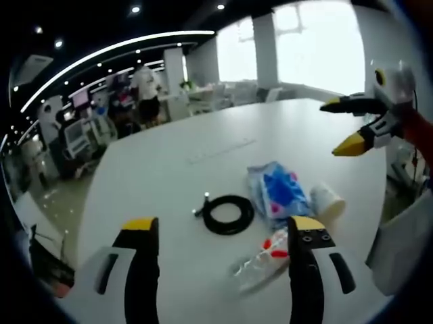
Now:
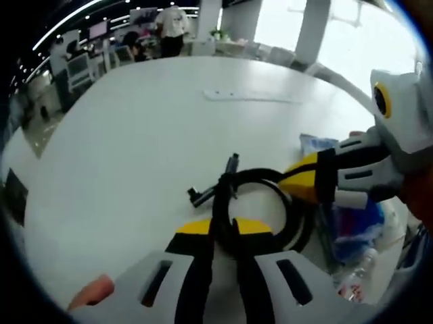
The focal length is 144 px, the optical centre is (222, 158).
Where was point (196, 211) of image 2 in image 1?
[197, 218]
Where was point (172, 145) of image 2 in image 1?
[179, 194]
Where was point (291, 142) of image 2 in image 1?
[243, 174]
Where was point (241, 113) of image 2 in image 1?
[212, 166]
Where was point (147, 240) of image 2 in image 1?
[178, 235]
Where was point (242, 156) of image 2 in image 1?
[214, 191]
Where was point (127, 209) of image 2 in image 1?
[165, 226]
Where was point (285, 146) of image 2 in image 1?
[239, 178]
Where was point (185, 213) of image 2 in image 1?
[192, 220]
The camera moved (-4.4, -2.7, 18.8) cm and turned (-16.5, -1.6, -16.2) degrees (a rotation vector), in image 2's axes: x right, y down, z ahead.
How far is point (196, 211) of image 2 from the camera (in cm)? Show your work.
Same point in image 1: (197, 218)
Lens distortion: too large to triangulate
Depth by eye ≈ 13.4 cm
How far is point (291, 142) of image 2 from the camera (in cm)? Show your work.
Same point in image 1: (243, 174)
Lens distortion: too large to triangulate
Depth by eye ≈ 22.6 cm
